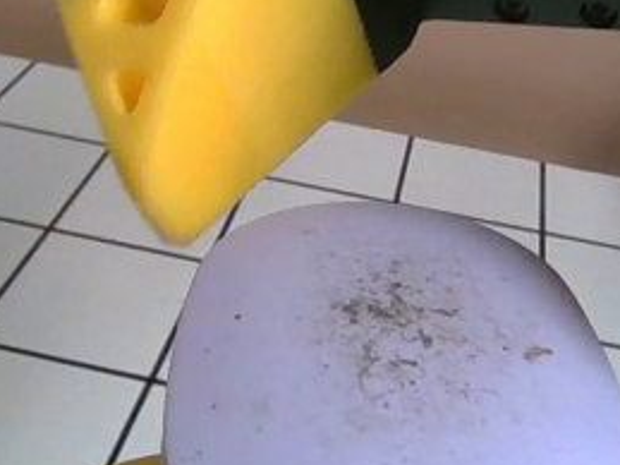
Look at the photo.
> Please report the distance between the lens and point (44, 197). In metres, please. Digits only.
0.606
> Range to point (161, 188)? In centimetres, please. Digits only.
11.7
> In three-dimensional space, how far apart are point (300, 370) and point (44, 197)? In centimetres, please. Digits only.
55.7
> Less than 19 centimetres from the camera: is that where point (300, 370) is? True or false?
true
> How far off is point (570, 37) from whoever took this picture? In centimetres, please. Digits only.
71.2
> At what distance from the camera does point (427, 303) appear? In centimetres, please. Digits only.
8.2
